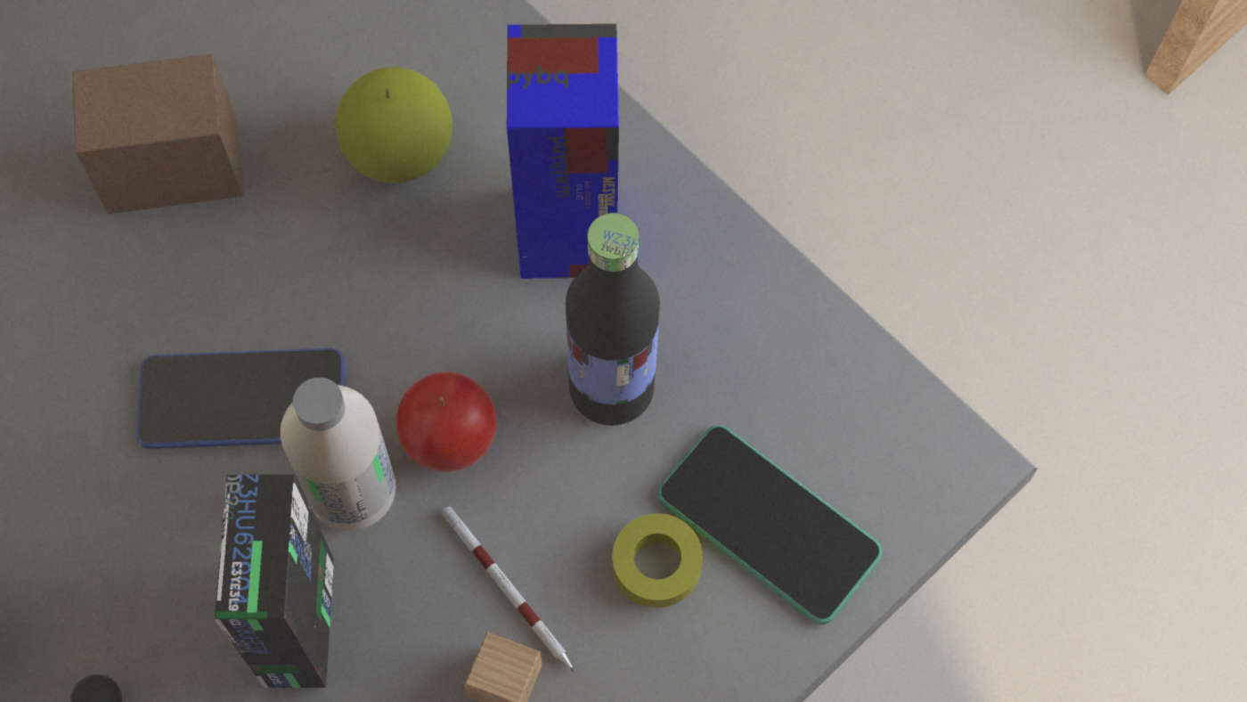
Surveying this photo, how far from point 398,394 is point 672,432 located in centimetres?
19.3

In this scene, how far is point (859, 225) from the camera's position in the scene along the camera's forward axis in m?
2.23

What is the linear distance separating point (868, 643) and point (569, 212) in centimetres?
94.2

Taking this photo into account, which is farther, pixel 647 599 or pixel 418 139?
pixel 418 139

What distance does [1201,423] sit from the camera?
213.0 cm

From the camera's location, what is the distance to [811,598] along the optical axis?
4.019ft

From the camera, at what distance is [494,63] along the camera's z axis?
1398 millimetres

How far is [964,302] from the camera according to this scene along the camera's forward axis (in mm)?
2189

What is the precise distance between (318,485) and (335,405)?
0.08m

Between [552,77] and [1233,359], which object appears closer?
[552,77]

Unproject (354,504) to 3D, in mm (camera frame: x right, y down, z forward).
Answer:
(-176, 100, 1204)

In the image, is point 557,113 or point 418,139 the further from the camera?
point 418,139

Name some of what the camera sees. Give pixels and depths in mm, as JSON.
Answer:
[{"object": "box", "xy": [561, 141], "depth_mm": 1146}]

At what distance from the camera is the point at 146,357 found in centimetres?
129.1

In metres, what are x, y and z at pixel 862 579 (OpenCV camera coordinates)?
(0.160, 0.153, 1.232)

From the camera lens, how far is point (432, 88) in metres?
1.31

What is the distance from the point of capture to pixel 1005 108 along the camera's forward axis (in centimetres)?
229.6

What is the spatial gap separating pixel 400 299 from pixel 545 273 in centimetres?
10.6
